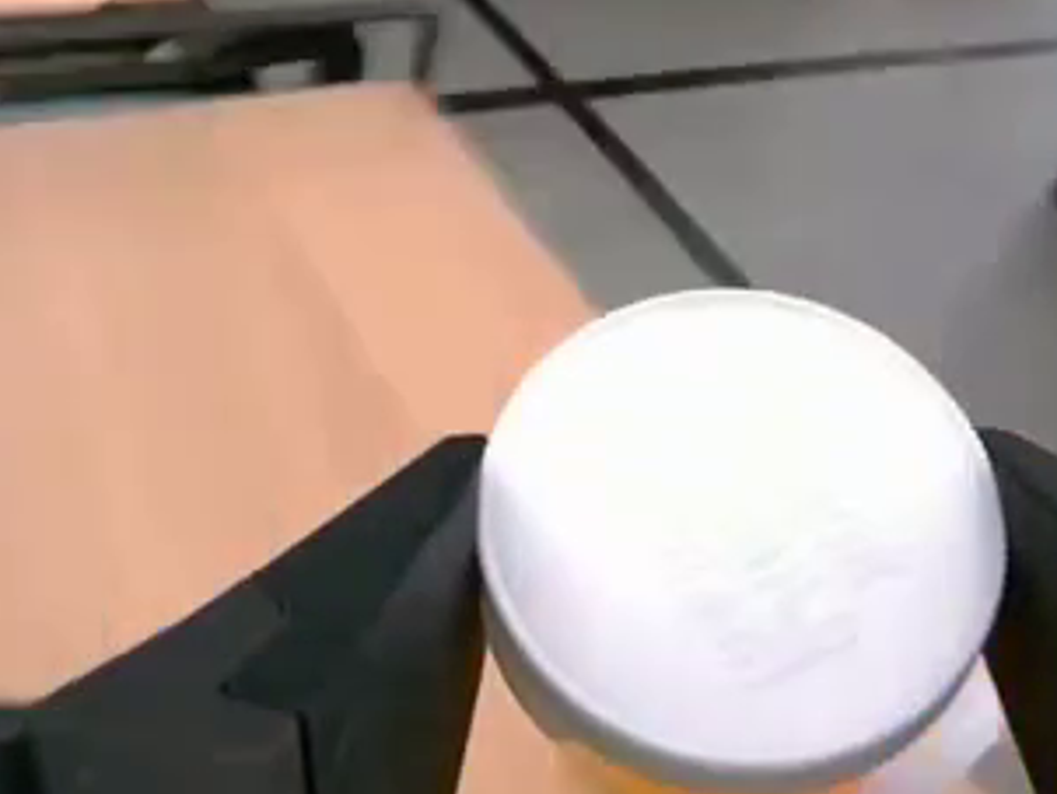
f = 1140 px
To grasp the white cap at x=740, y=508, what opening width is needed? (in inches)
1.7 in wide.
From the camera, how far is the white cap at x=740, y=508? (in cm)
Estimated at 9.2 cm.
